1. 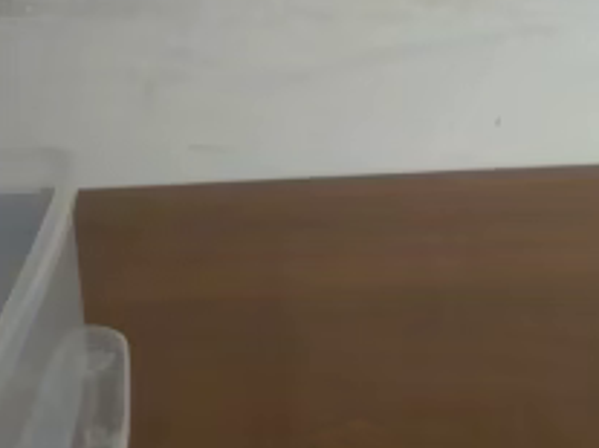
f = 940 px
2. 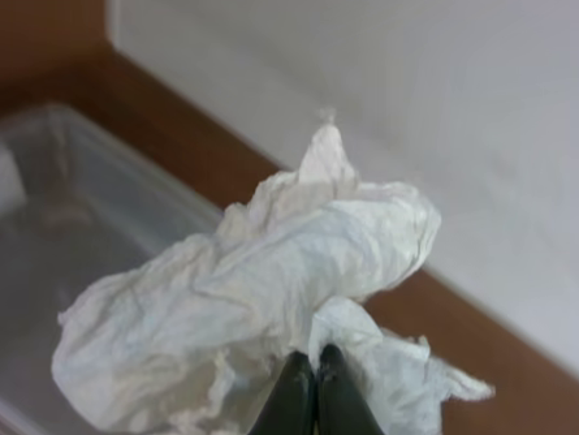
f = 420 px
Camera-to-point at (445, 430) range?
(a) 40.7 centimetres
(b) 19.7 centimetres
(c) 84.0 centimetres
(a)
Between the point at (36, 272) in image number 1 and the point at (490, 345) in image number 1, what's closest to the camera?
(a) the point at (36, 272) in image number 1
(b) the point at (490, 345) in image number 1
(a)
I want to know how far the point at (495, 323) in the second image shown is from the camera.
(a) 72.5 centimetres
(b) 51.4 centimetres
(b)
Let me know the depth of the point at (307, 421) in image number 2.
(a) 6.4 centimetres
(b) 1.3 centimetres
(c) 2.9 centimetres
(a)
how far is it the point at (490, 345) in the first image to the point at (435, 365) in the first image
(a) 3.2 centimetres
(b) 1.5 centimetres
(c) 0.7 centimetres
(a)
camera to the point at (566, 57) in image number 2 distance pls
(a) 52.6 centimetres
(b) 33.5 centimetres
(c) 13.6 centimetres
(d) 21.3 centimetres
(b)
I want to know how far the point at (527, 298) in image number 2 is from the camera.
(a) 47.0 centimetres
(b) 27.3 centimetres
(a)
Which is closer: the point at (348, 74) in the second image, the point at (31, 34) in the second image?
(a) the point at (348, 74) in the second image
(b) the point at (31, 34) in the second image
(a)
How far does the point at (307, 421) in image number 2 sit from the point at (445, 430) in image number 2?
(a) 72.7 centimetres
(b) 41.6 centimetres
(b)
